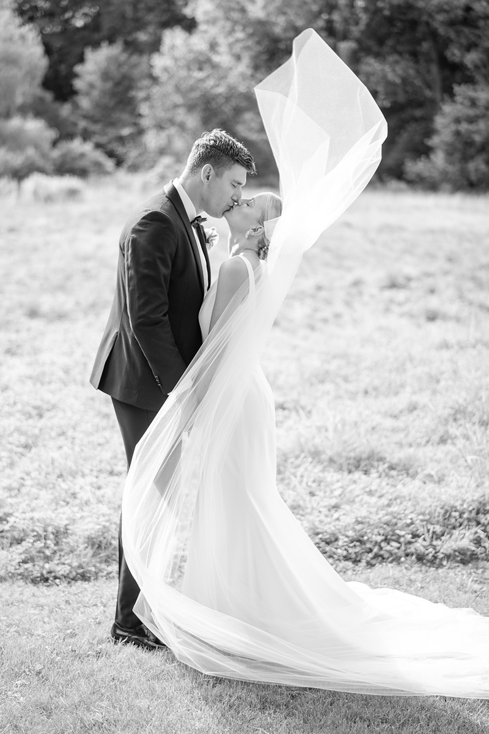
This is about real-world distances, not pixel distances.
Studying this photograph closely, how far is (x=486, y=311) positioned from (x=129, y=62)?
2370 cm

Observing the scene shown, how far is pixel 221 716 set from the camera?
9.86 ft

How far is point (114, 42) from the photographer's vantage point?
33.1 m

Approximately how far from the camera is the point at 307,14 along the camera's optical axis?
24656 millimetres

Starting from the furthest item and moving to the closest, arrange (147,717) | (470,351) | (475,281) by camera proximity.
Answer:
1. (475,281)
2. (470,351)
3. (147,717)

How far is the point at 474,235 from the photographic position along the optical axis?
13141 mm

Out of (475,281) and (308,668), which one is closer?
(308,668)

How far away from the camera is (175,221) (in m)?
3.21

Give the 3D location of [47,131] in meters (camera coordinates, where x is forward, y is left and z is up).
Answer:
(22.44, 6.03, 7.21)

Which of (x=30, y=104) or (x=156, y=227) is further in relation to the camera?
(x=30, y=104)

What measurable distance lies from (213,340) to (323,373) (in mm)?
4477

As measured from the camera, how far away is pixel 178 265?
10.7ft

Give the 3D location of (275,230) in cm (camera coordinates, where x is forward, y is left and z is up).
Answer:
(336, -14, 63)

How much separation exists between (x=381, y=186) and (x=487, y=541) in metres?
21.4

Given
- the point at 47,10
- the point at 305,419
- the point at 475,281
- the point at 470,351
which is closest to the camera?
the point at 305,419

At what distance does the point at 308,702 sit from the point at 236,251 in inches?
79.3

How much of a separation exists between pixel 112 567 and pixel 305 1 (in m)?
24.1

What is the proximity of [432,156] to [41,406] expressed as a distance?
66.8ft

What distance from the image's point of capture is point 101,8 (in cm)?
3341

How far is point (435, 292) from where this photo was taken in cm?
1041

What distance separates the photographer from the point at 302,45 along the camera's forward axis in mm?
3439

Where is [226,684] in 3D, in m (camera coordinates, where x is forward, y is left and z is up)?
(3.19, 0.08, -1.38)

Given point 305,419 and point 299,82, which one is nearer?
point 299,82
